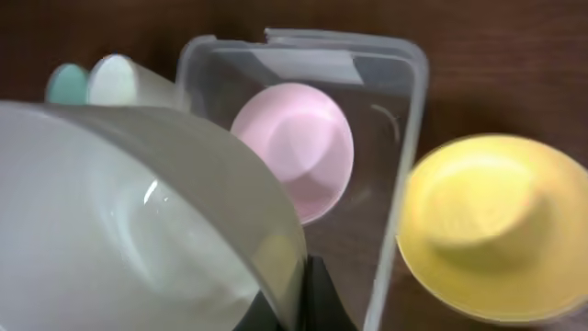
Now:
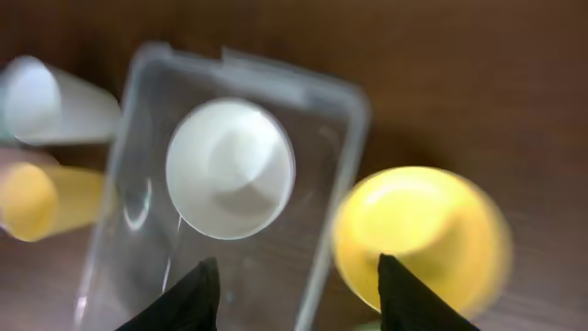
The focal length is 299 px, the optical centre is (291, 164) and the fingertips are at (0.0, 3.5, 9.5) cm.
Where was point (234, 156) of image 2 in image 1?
[291, 145]
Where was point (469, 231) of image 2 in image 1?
[559, 213]
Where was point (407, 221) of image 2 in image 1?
[483, 203]
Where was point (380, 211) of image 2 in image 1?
[452, 193]
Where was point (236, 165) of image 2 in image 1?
[293, 155]
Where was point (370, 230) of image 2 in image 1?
[441, 215]
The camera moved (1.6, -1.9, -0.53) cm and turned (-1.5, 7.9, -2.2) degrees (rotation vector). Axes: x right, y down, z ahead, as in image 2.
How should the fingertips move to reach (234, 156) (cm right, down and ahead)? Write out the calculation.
In image 1: (291, 145)
Lens distortion: small
With the camera's turn undone = (291, 145) rotated by (1.5, -7.9, 2.2) degrees = (250, 136)
Shift in y = 136 - 156 = -20 px
Pixels from centre = 136 - 164 = -28 px
Depth = (focal length * move down - pixels from centre * move ahead) / shift = (299 * (-1.9) - (-28) * (-0.53)) / (-20) = (-568.1 - 14.84) / (-20) = -582.94 / (-20) = 29.1 cm
Right of the camera = (x - centre x) * depth / focal length = (234 - 291) * 29.1 / 299 = -5.5 cm
Down from the camera = (y - centre y) * depth / focal length = (156 - 164) * 29.1 / 299 = -0.8 cm
From the fingertips = (right, down, depth) - fingertips = (-5.5, -0.8, 29.1) - (0.0, 3.5, 9.5) = (-5.5, -4.3, 19.6) cm
Would closing now pinch that exact spot? no
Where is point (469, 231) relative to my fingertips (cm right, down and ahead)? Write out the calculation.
In image 1: (559, 213)
Lens distortion: small
With the camera's turn undone = (559, 213) rotated by (1.5, -7.9, 2.2) degrees = (490, 209)
Shift in y = 209 - 231 = -22 px
Pixels from centre = 209 - 164 = 45 px
Depth = (focal length * move down - pixels from centre * move ahead) / shift = (299 * (-1.9) - 45 * (-0.53)) / (-22) = (-568.1 - (-23.85)) / (-22) = -544.25 / (-22) = 24.7 cm
Right of the camera = (x - centre x) * depth / focal length = (469 - 291) * 24.7 / 299 = 14.7 cm
Down from the camera = (y - centre y) * depth / focal length = (231 - 164) * 24.7 / 299 = 5.5 cm
From the fingertips = (right, down, depth) - fingertips = (14.7, 5.5, 24.7) - (0.0, 3.5, 9.5) = (14.7, 2.0, 15.2) cm
Would closing now pinch that exact spot? no
